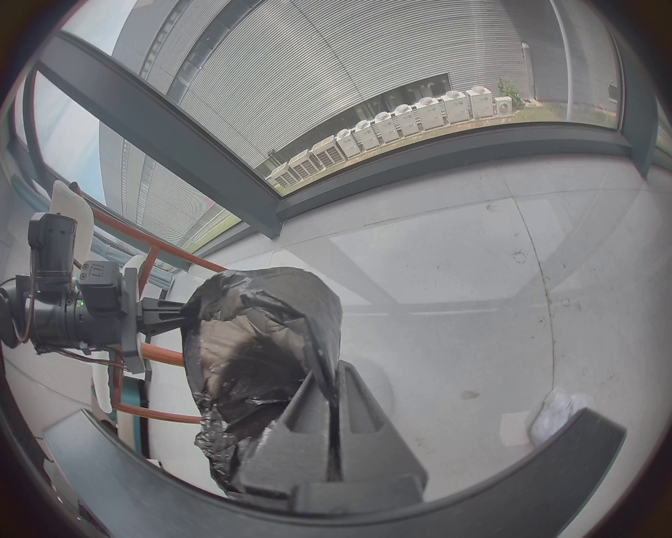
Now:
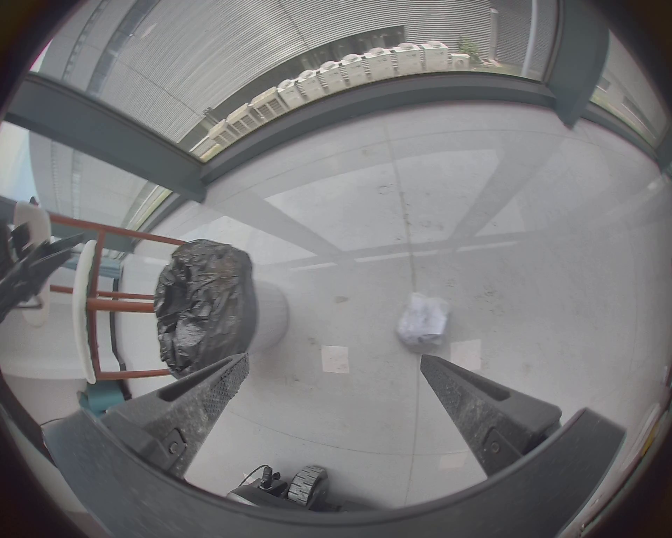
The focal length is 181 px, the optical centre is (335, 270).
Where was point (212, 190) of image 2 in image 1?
[288, 228]
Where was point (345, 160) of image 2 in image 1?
[468, 214]
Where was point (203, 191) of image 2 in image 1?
[278, 227]
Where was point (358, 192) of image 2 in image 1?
[490, 256]
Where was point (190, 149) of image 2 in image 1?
[268, 179]
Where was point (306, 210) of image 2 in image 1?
[423, 271]
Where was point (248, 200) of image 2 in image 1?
[337, 247]
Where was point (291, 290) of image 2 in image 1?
[398, 373]
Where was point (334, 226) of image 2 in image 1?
[463, 296]
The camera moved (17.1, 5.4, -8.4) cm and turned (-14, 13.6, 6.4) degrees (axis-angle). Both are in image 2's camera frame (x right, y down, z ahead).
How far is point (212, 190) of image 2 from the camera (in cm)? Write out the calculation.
Match in image 1: (288, 228)
Lens distortion: too large to triangulate
Estimated depth ~ 67.5 cm
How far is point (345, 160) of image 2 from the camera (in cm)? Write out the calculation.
Match in image 1: (468, 214)
Lens distortion: too large to triangulate
Estimated depth ~ 44.9 cm
